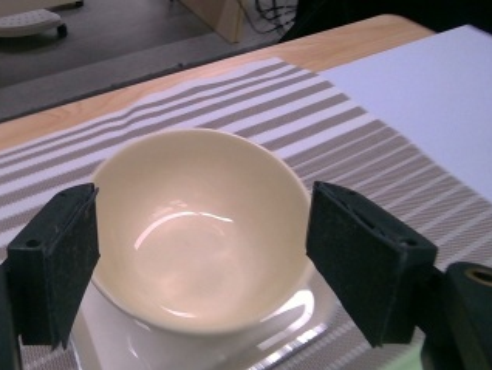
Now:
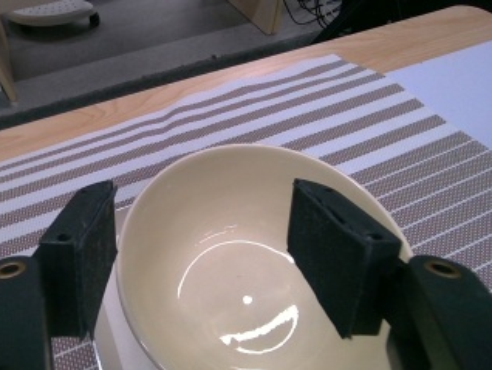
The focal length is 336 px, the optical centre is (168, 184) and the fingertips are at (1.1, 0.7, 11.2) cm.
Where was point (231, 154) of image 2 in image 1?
[179, 138]
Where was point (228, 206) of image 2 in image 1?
[175, 182]
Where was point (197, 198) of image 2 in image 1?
[146, 176]
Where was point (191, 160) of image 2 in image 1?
[141, 143]
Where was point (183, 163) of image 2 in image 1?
[134, 146]
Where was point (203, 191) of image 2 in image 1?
[152, 169]
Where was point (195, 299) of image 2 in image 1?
[148, 263]
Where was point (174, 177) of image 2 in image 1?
[125, 160]
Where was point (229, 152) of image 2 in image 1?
[178, 137]
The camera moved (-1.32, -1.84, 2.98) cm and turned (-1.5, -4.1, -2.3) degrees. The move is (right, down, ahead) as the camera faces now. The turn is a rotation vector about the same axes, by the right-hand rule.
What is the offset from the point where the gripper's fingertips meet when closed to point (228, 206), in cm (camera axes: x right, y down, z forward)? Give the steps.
In image 1: (175, 182)
Lens distortion: small
Corrected for the turn = (175, 182) rotated by (1.5, 4.1, 2.3) degrees = (199, 174)
Parallax in y = 174 − 206 = -32 px
Pixels from centre = 174 − 184 = -10 px
Depth = (focal length × move down − pixels from centre × move ahead) ÷ parallax = (336 × (-1.84) − (-10) × 2.98) ÷ (-32) = (-618.24 − (-29.8)) ÷ (-32) = -588.44 ÷ (-32) = 18.4 cm
Right of the camera = (x − centre x) × depth ÷ focal length = (228 − 168) × 18.4 ÷ 336 = 3.3 cm
Down from the camera = (y − centre y) × depth ÷ focal length = (206 − 184) × 18.4 ÷ 336 = 1.2 cm
Offset = (right, down, depth) − fingertips = (3.3, 1.2, 18.4) − (1.1, 0.7, 11.2) = (2.2, 0.5, 7.2) cm
Would closing now pinch that exact spot? no
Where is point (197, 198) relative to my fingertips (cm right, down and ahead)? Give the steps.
In image 1: (146, 176)
Lens distortion: small
Corrected for the turn = (146, 176) rotated by (1.5, 4.1, 2.3) degrees = (171, 167)
Parallax in y = 167 − 198 = -31 px
Pixels from centre = 167 − 184 = -17 px
Depth = (focal length × move down − pixels from centre × move ahead) ÷ parallax = (336 × (-1.84) − (-17) × 2.98) ÷ (-31) = (-618.24 − (-50.66)) ÷ (-31) = -567.58 ÷ (-31) = 18.3 cm
Right of the camera = (x − centre x) × depth ÷ focal length = (197 − 168) × 18.3 ÷ 336 = 1.6 cm
Down from the camera = (y − centre y) × depth ÷ focal length = (198 − 184) × 18.3 ÷ 336 = 0.8 cm
Offset = (right, down, depth) − fingertips = (1.6, 0.8, 18.3) − (1.1, 0.7, 11.2) = (0.5, 0.1, 7.1) cm
Would closing now pinch that exact spot? no
